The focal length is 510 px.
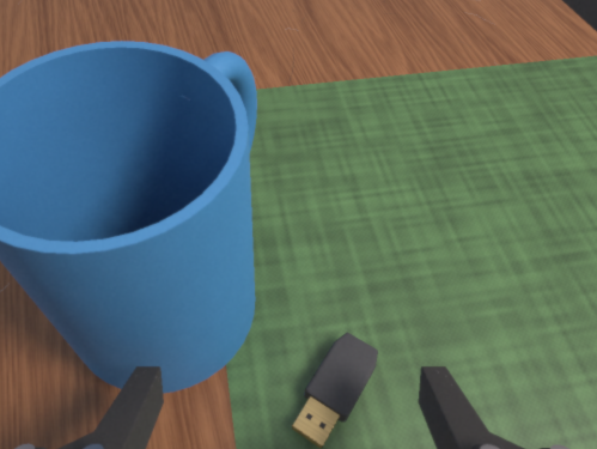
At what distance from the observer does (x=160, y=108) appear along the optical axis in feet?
0.531

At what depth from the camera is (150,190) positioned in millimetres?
196

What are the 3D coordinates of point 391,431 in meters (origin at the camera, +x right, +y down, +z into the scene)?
(0.033, 0.073, 0.178)

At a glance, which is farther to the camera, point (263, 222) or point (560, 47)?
point (560, 47)

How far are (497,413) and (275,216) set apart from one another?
11.8 cm

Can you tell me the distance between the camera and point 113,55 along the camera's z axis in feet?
0.478

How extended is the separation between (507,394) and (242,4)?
275 millimetres

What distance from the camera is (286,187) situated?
24.0 centimetres

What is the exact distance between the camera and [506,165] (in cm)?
25.6

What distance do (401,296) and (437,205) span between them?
0.053 m

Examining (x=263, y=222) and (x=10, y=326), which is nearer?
(x=10, y=326)

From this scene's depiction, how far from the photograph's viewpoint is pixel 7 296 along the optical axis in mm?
201

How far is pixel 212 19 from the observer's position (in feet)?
1.042

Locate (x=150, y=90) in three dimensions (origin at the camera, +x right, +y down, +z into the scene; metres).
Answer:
(-0.046, -0.042, 0.156)

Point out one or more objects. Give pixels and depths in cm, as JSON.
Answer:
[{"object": "mug", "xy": [114, 176], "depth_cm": 18.4}, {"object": "plug", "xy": [335, 388], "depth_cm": 17.7}]

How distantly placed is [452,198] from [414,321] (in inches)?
2.73

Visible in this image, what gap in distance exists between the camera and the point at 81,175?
17.4 cm
